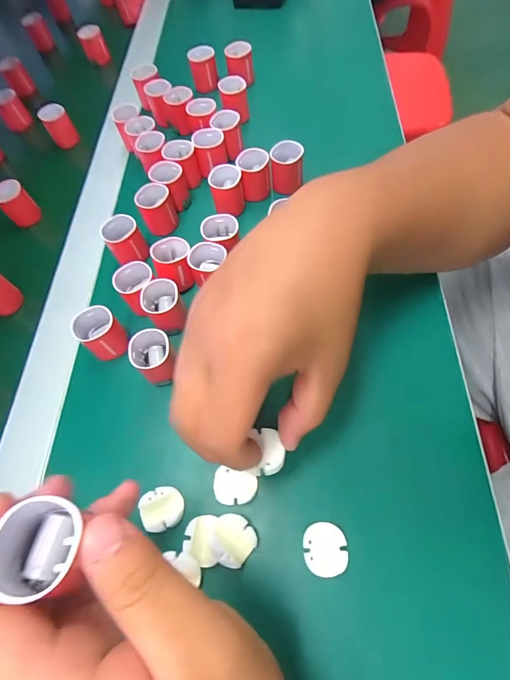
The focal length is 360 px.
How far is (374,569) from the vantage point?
0.219m

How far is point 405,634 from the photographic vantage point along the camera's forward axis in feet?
0.653

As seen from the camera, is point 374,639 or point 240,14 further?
point 240,14

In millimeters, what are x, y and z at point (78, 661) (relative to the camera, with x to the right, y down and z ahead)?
(-54, 98, 110)

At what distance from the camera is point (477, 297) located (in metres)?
0.406

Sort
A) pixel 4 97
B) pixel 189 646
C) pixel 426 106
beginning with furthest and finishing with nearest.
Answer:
pixel 426 106, pixel 4 97, pixel 189 646

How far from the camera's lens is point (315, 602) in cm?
20.9

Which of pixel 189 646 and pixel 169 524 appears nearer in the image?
pixel 189 646

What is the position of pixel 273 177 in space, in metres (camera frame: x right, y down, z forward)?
(0.017, -0.152, 0.339)

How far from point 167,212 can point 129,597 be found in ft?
0.945

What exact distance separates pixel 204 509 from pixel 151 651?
120 mm

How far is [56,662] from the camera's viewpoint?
108 millimetres

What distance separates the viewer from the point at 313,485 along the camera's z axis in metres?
0.243

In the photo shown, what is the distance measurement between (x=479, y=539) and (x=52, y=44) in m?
0.782

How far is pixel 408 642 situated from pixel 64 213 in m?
0.573

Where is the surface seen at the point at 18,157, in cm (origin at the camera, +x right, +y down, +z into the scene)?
(-30.7, -23.7, 47.0)

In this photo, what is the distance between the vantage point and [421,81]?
0.957 metres

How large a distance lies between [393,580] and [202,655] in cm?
14.6

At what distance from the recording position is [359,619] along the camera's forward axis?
0.204 metres

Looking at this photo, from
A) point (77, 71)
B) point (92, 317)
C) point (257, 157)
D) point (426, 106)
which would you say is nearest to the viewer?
point (92, 317)

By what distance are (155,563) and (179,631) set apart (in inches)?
0.85

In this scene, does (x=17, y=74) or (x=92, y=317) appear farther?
(x=17, y=74)

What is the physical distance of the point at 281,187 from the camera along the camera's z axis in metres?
0.349
